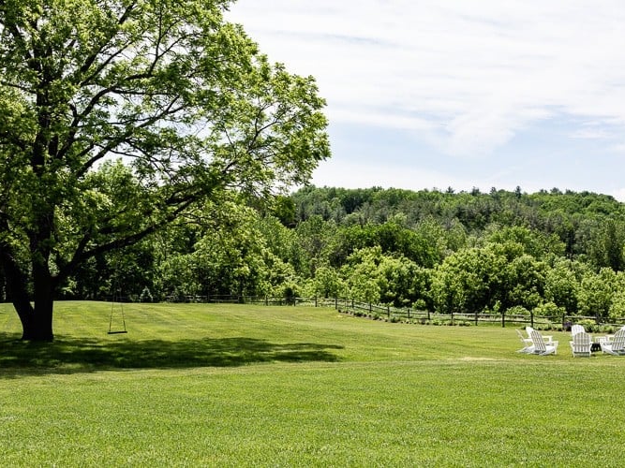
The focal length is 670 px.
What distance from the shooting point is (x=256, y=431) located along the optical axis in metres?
10.1

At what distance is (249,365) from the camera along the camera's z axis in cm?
2222

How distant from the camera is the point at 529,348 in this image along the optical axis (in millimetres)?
25076

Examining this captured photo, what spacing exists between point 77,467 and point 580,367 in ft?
46.9

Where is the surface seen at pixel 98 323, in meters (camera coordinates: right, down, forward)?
(-12.09, 5.07, 37.99)

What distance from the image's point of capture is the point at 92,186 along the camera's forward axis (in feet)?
73.5

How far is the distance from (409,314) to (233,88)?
102 feet

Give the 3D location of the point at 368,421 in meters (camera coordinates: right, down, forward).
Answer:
(0.90, 3.02, 10.69)

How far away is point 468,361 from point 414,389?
8048 millimetres

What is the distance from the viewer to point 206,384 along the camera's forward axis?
15.8 meters

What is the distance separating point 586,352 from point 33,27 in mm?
22326

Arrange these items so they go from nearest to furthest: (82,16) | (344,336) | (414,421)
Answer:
(414,421) < (82,16) < (344,336)

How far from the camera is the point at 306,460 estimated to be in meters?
8.42

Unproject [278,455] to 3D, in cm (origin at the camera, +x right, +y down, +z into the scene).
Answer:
(-43, 286, 861)

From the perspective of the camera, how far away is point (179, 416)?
11333 millimetres

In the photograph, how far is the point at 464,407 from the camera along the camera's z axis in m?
11.8

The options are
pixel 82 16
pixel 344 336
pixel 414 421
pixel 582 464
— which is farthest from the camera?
pixel 344 336

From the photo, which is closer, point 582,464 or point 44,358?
point 582,464

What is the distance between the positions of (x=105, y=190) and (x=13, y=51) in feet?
17.5

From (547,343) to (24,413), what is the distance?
62.8 ft

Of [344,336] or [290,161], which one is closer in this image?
[290,161]

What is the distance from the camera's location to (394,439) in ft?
31.0
